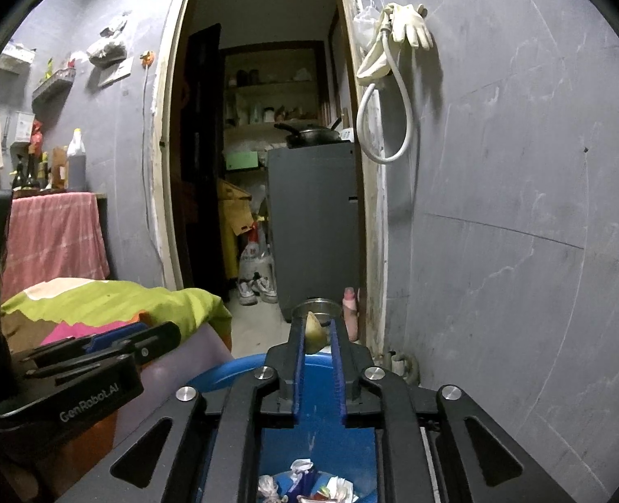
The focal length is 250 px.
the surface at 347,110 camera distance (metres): 1.486
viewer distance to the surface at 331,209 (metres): 1.133
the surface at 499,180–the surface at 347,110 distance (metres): 1.382
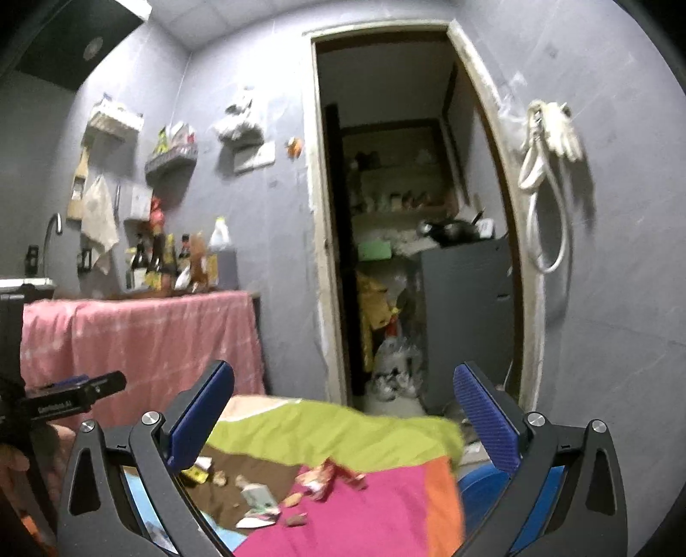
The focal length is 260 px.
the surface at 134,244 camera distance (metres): 0.826
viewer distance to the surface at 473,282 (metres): 1.086
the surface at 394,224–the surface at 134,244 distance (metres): 1.779
